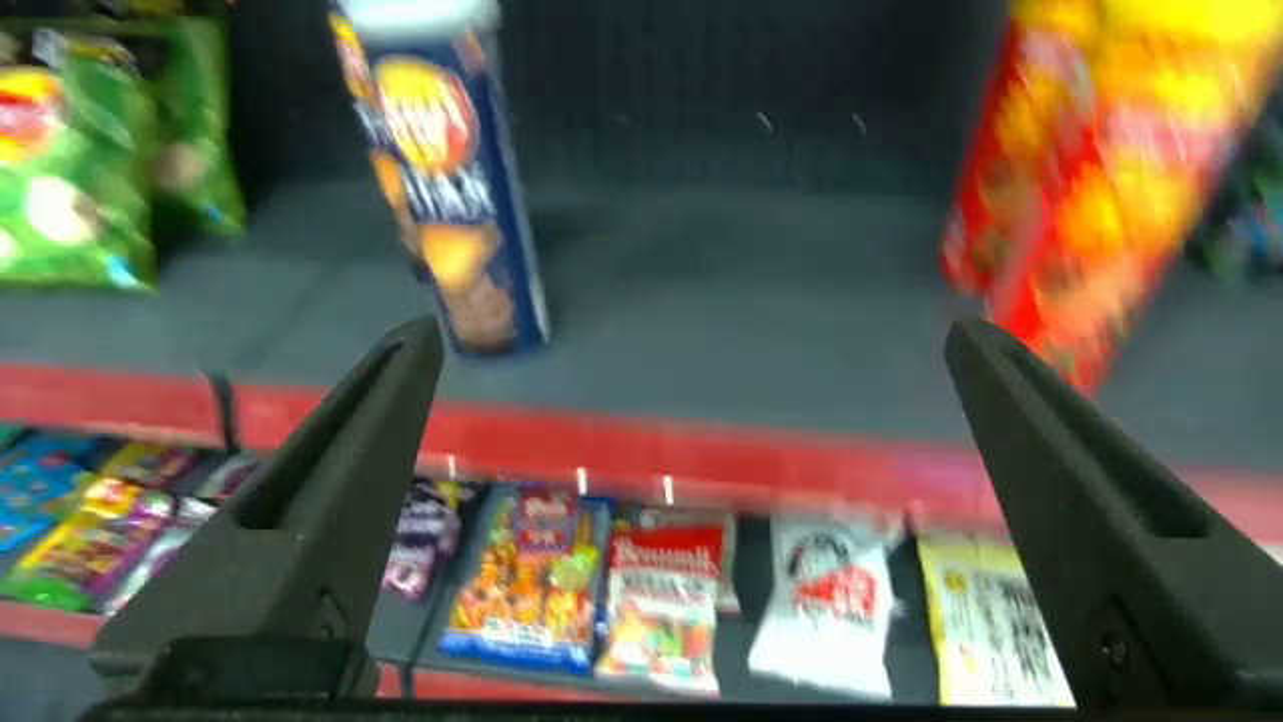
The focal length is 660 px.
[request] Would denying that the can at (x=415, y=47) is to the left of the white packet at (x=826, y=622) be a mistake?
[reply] Yes.
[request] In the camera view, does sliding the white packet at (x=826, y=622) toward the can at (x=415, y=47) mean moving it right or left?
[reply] Left.
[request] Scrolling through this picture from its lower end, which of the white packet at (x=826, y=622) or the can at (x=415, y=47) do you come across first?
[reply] The white packet.
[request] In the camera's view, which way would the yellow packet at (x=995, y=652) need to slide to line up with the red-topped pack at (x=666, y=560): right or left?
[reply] Left.
